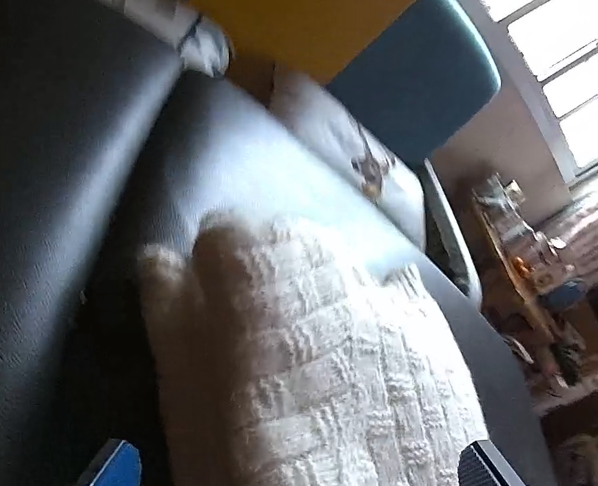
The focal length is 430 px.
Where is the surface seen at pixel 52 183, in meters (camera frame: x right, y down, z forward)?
(-0.130, -0.037, 0.197)

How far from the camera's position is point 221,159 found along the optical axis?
334 mm

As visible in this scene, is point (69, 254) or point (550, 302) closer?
point (69, 254)

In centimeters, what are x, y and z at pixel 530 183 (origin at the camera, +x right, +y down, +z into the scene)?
(95.5, -28.5, 156.6)

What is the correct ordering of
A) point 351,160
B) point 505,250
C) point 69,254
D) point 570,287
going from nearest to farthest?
point 69,254
point 351,160
point 505,250
point 570,287

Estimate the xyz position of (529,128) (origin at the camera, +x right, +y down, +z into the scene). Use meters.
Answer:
(0.868, -0.473, 1.411)

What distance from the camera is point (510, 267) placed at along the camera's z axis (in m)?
1.31

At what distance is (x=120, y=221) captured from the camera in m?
0.22

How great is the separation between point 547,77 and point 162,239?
1603 mm

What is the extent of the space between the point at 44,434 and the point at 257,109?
392 mm

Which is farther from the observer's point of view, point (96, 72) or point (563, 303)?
point (563, 303)

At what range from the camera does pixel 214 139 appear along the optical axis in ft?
1.13

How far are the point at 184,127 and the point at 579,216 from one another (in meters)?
1.78

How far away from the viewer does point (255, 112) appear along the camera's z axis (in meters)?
0.44

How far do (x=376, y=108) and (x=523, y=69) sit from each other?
0.71m

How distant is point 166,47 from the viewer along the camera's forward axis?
38.2 cm

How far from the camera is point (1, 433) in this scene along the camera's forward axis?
0.11 meters

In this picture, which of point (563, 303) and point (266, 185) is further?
point (563, 303)

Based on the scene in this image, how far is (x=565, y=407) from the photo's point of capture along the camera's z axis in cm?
217.8

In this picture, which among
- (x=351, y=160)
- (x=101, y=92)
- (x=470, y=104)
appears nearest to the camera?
(x=101, y=92)

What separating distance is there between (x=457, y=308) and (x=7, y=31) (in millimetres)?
639

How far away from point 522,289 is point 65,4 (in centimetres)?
144.7

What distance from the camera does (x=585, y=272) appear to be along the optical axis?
162.1 cm
